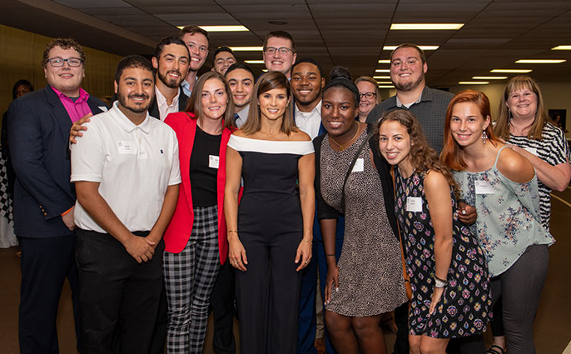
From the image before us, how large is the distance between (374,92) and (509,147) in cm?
190

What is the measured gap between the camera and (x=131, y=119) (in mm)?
2526

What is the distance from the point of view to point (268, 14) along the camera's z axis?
8.31 metres

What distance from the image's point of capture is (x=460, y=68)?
1557 cm

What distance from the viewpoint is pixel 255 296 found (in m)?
2.65

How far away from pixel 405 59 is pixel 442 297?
1765mm

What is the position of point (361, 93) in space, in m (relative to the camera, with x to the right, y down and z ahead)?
(0.69, -0.75, 4.26)

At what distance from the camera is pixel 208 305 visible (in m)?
2.94

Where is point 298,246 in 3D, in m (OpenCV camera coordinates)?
(0.07, 0.40, 2.66)

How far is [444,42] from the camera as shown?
1088 cm

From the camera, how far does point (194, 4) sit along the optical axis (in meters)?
7.71

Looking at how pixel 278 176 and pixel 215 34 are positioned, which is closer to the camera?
pixel 278 176

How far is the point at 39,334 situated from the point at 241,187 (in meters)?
1.52

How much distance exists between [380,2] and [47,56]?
228 inches

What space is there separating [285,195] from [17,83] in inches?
195

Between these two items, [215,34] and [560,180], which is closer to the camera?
[560,180]

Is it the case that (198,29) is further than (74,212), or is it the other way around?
(198,29)

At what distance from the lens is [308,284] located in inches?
126

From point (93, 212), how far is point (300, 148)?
1.15m

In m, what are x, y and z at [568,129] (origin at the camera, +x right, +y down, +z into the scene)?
(12.52, -2.10, 20.68)

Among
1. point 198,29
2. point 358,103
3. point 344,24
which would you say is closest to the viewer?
point 358,103

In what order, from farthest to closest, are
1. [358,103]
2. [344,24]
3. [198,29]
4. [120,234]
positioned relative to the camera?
1. [344,24]
2. [198,29]
3. [358,103]
4. [120,234]

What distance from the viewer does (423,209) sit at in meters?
2.35
